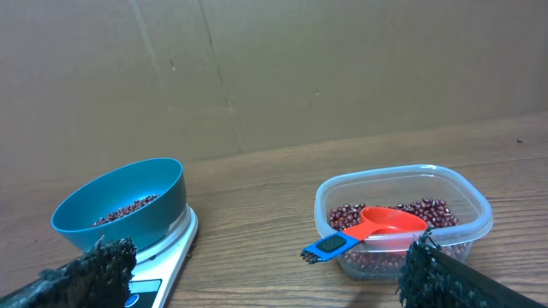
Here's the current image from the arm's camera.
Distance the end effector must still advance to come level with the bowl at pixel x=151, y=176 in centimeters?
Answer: 31.6cm
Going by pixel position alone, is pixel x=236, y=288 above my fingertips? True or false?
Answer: false
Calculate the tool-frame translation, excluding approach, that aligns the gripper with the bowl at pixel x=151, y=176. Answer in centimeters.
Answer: 19.6cm left / 14.8cm down
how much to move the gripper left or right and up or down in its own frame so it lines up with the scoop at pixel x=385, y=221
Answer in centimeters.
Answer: 11.5cm right / 10.9cm down
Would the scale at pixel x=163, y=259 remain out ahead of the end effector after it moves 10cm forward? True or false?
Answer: true
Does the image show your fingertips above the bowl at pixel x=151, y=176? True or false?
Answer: false
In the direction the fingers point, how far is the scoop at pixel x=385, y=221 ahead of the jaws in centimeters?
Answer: 15.7cm
